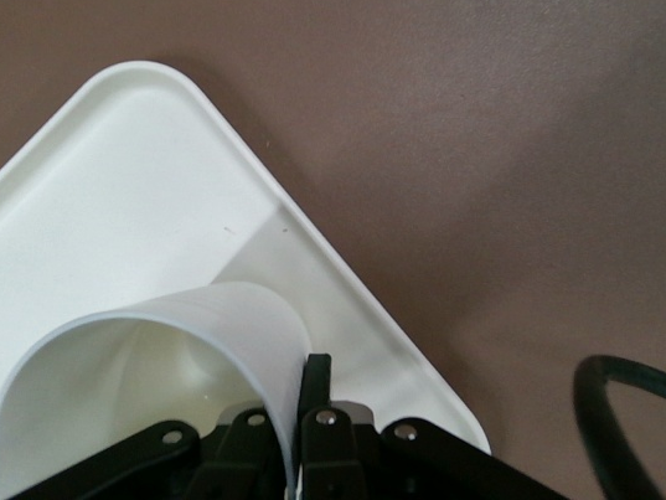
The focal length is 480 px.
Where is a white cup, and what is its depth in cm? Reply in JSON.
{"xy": [184, 356], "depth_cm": 19.8}
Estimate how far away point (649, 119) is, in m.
0.171
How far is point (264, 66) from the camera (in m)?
0.190
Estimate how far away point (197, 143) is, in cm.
19.1
